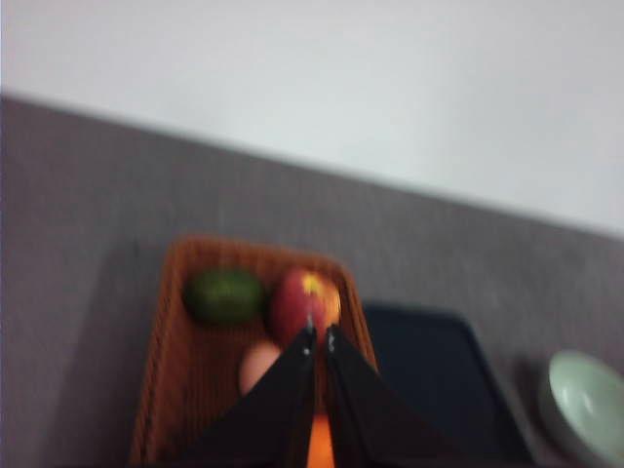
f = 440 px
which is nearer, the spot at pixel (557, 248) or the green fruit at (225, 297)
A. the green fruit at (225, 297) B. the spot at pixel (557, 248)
A. the green fruit at (225, 297)
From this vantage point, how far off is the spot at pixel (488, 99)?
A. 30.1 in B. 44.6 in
A. 30.1 in
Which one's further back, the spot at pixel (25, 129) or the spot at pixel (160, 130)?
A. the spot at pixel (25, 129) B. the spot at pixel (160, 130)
B. the spot at pixel (160, 130)
